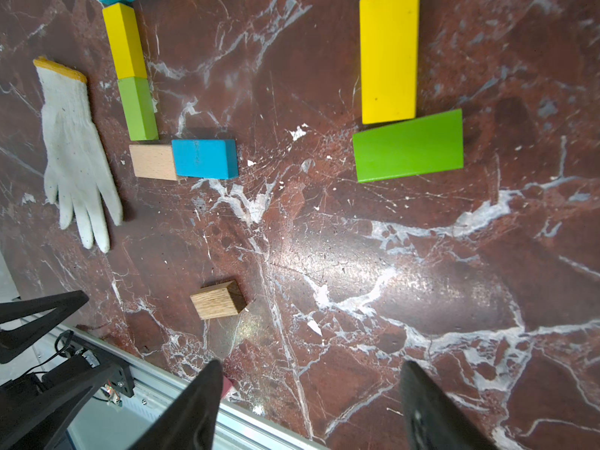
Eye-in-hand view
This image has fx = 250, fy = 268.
[request] need distance the surface at (x=386, y=414) to the surface at (x=558, y=138)
[reply] 23.6 cm
[request] need distance the surface at (x=504, y=177) to the surface at (x=461, y=212)
[reply] 2.8 cm
[request] need distance the surface at (x=533, y=339) to the surface at (x=119, y=365)
[reply] 54.9 cm
[request] For the surface at (x=386, y=414) and the surface at (x=558, y=138), whose distance to the camera is larger?
[reply] the surface at (x=386, y=414)
[request] does the surface at (x=119, y=365) exceed 60 cm in distance from the camera
Write 1 for yes and 0 for no.
[reply] 0
[request] How far away from the viewer does the surface at (x=504, y=177) sit?
[reply] 14.2 cm
[request] From the camera, how far is the surface at (x=351, y=118)?
[reply] 17.0 cm
[request] If I'm looking through this camera, how far away is the surface at (x=461, y=212)?
[reply] 15.7 cm
